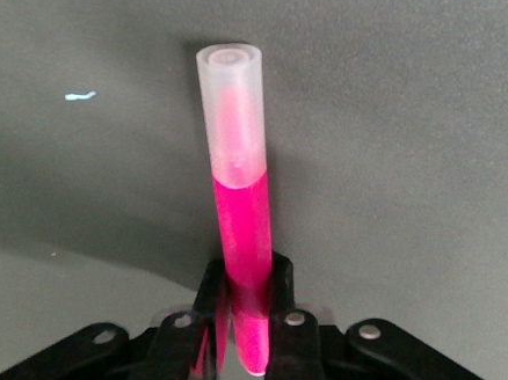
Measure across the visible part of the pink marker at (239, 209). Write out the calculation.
Physical size ≈ 1.4 cm
Edge pixels: (218, 211), (268, 208)
Apparent size = √((268 - 218)² + (211 - 208)²) = 50 px
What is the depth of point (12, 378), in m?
0.097
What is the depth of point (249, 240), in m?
0.133
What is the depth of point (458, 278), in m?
0.161
